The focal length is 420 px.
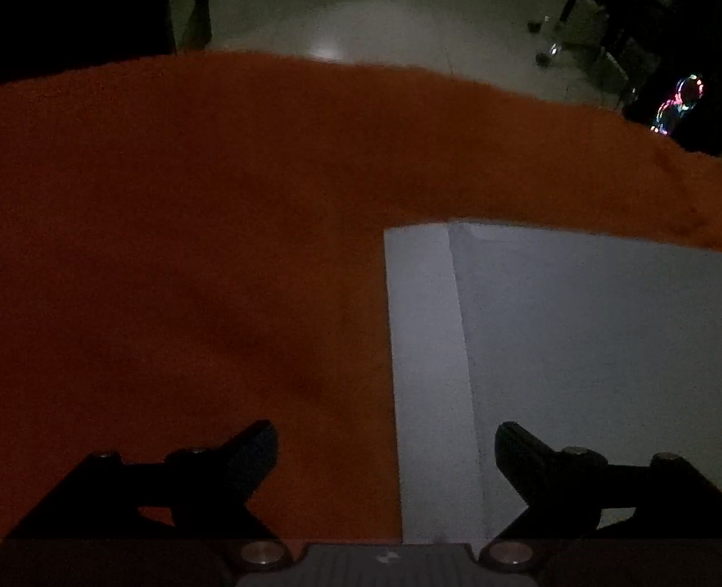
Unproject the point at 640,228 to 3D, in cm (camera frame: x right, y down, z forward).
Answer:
(27.5, -7.1, 35.0)

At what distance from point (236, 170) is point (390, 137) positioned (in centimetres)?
13.4

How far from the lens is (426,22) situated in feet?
4.624

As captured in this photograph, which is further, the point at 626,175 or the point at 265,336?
the point at 626,175

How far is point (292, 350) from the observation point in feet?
0.829

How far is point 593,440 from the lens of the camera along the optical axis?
236 millimetres

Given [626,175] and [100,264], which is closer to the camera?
[100,264]

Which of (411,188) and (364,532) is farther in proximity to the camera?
(411,188)

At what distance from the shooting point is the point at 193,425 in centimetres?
22.1

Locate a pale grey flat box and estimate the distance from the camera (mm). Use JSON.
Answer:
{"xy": [589, 356], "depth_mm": 264}

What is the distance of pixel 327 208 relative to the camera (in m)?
0.309

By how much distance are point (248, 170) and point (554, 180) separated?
0.272 metres

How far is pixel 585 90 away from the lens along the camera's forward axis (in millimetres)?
1299

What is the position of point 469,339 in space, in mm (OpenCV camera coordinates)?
(70, 29, 265)

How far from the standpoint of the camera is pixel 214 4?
4.616ft

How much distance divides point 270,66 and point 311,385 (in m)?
0.328

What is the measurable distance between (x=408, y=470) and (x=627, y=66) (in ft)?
5.683

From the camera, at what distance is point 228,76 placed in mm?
370

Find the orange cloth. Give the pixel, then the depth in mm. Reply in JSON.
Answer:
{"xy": [165, 254], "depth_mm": 271}
